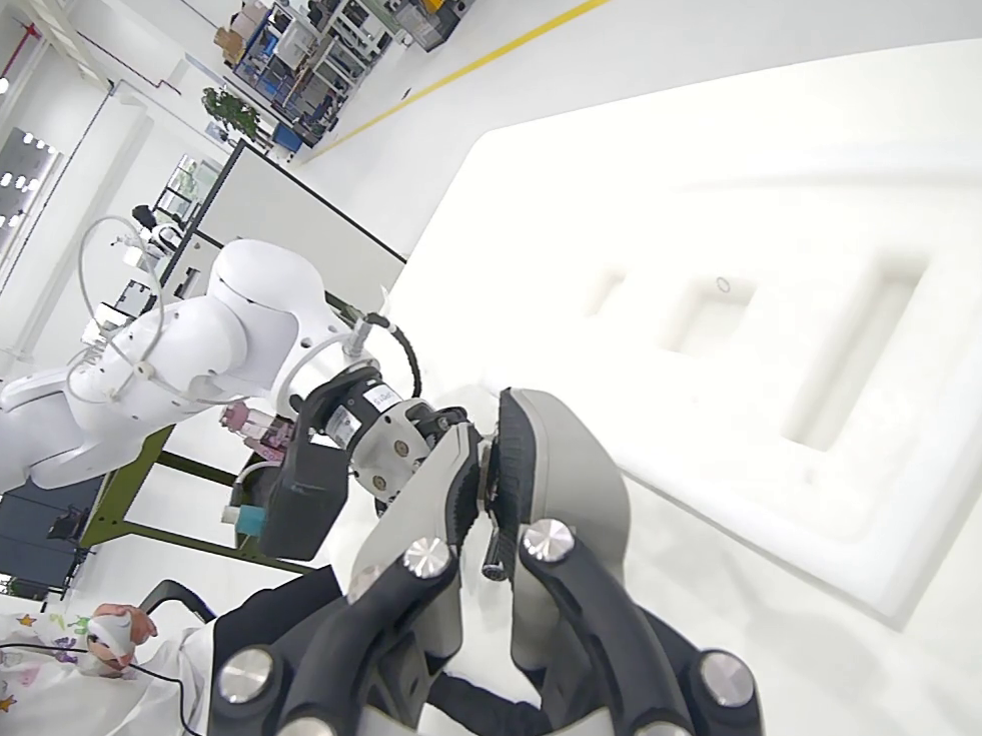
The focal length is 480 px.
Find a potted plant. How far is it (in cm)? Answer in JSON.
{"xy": [227, 109], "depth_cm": 509.2}
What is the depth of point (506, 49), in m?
2.569
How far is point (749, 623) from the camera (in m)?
0.239
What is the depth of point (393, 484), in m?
0.335
